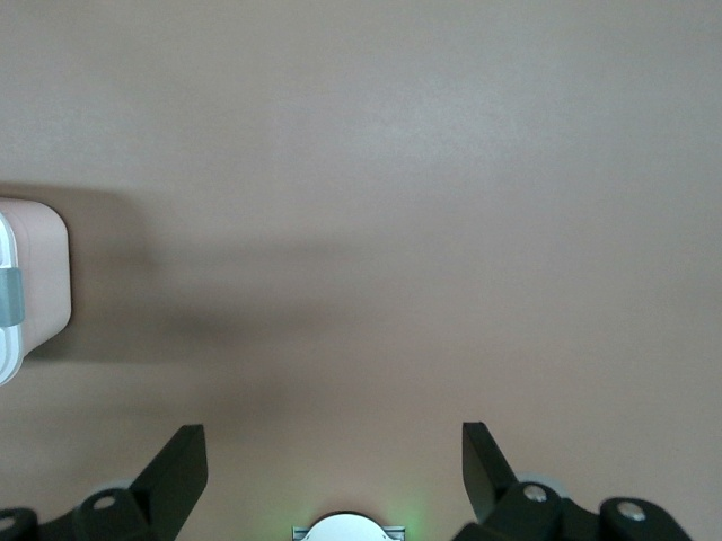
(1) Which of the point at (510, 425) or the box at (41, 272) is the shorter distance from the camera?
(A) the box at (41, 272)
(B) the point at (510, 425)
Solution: (A)
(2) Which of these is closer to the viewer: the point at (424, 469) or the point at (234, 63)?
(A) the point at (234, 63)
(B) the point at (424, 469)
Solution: (A)
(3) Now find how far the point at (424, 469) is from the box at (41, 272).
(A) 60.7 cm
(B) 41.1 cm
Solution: (A)
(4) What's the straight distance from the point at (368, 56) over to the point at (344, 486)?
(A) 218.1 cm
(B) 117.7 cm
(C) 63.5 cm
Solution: (C)
